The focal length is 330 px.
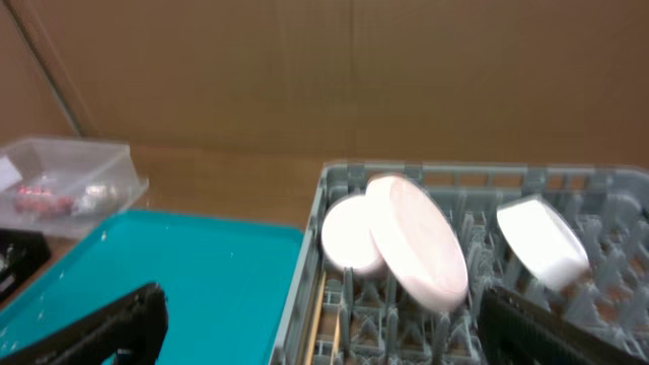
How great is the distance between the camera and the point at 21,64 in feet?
2.834

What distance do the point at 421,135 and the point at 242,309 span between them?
0.496 meters

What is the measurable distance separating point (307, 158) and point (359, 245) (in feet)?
1.332

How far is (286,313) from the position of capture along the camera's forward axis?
1.119ft

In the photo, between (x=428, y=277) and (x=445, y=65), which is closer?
(x=428, y=277)

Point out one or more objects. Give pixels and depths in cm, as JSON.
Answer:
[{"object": "plate", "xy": [416, 243], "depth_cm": 36.6}, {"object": "rack", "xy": [335, 183], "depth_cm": 57.6}, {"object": "bowl", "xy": [350, 238], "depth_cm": 42.9}, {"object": "chopsticks", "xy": [313, 330], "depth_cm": 40.6}]

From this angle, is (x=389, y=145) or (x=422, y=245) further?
(x=389, y=145)

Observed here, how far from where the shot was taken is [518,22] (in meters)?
0.554

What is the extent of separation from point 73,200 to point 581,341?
2.569 feet

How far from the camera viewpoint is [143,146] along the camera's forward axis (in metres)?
0.933

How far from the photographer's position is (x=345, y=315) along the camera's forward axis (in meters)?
0.353

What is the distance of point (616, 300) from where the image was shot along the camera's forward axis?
42.0 cm

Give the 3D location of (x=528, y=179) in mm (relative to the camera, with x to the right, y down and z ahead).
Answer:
(333, -2, 525)

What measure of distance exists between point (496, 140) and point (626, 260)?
29.3 centimetres

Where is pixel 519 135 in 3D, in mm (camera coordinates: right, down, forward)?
(397, -91, 656)

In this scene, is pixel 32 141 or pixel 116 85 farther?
pixel 116 85

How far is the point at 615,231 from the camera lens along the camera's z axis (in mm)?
512

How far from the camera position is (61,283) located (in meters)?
0.526
